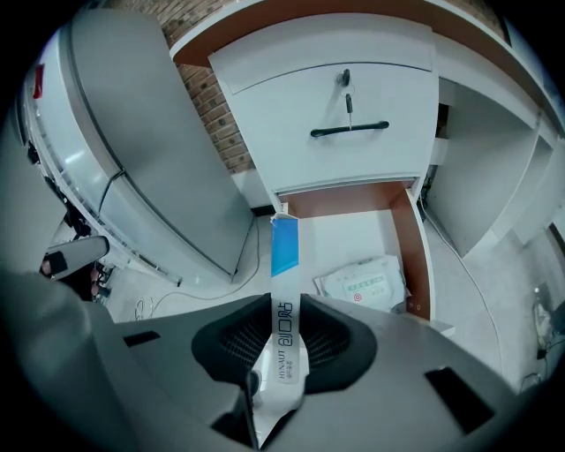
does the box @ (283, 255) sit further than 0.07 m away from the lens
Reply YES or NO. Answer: YES.
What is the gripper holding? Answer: It is holding a narrow white and blue packet with printed writing on it.
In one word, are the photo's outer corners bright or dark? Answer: Dark
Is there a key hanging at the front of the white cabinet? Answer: Yes, a key is hanging at the front of the white cabinet.
